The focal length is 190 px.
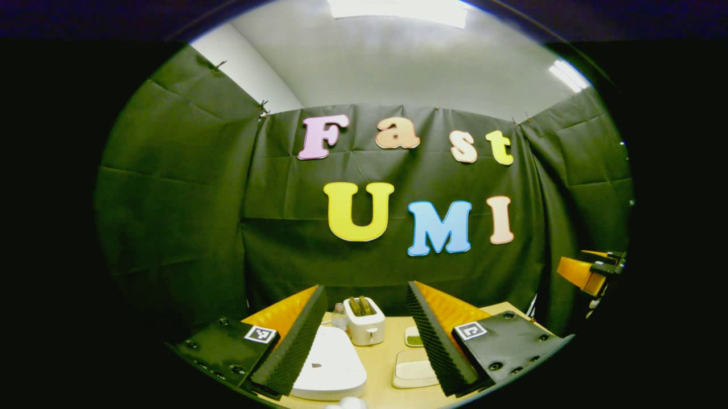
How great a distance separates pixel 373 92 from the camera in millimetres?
2096

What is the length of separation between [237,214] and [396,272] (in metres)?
0.80

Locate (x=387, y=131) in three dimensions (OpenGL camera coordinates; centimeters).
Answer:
(11.0, 38.4, -76.3)

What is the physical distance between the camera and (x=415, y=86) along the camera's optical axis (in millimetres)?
1848

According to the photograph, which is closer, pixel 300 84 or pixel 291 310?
pixel 291 310

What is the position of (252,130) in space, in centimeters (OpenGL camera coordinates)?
(-65.3, 50.1, -83.5)

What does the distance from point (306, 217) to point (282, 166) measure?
301mm

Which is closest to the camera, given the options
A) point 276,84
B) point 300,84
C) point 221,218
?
point 221,218

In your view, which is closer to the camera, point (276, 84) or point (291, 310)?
point (291, 310)

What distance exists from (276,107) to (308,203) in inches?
77.45

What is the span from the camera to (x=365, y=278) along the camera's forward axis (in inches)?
26.91

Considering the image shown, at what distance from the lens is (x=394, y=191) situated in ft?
2.37

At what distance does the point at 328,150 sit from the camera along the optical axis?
0.77m

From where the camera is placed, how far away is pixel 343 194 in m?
0.73

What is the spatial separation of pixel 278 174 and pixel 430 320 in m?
0.84

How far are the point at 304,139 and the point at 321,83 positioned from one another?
6.402 ft

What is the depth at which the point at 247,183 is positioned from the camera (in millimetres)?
766

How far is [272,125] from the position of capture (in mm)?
797

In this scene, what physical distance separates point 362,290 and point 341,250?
0.700ft

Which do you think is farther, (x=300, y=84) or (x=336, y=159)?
(x=300, y=84)

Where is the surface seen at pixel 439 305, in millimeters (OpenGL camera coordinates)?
(51, -76, -96)

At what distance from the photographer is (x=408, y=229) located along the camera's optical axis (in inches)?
27.71

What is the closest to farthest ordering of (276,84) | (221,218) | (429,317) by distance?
(429,317) < (221,218) < (276,84)
